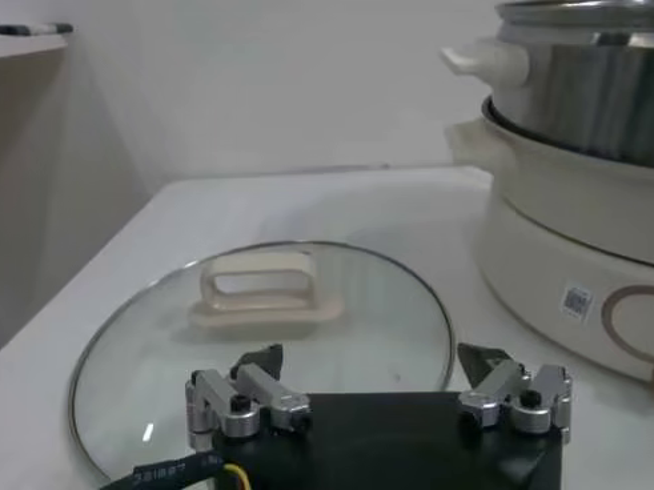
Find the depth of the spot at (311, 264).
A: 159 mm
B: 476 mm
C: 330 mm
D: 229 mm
C: 330 mm
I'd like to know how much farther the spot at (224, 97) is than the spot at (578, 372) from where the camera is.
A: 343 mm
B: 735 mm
A: 343 mm
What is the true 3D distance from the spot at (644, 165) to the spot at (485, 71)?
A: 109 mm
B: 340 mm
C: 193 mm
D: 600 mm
A: 109 mm
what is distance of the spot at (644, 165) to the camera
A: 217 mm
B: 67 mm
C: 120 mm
A: 217 mm
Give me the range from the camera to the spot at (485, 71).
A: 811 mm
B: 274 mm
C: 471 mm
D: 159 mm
B: 274 mm
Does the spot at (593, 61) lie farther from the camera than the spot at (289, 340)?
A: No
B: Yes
A: No
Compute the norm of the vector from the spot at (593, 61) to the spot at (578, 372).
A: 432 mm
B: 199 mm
B: 199 mm
